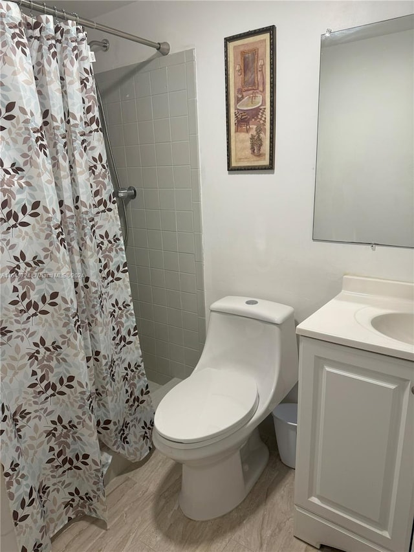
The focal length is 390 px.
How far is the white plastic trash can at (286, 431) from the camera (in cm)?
179.4
